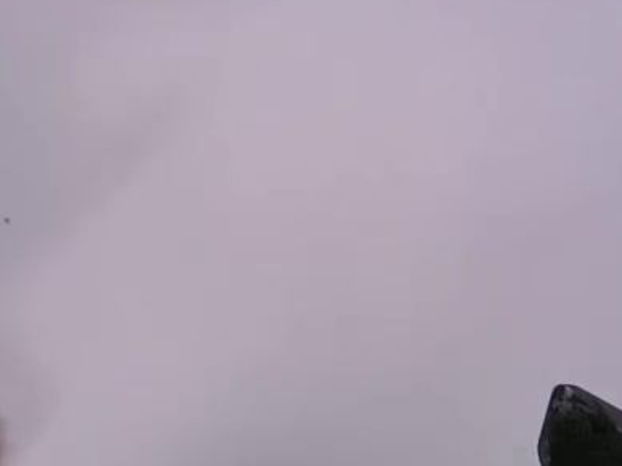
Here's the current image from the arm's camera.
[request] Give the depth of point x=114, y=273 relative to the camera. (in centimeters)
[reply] ~26.0 cm
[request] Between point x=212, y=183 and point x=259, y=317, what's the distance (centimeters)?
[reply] ~6.4 cm
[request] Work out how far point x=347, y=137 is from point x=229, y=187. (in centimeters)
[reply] ~6.1 cm
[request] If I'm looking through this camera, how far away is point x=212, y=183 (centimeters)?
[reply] ~28.0 cm
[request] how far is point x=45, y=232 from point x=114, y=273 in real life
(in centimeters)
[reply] ~3.7 cm
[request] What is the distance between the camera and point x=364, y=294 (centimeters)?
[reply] ~26.8 cm
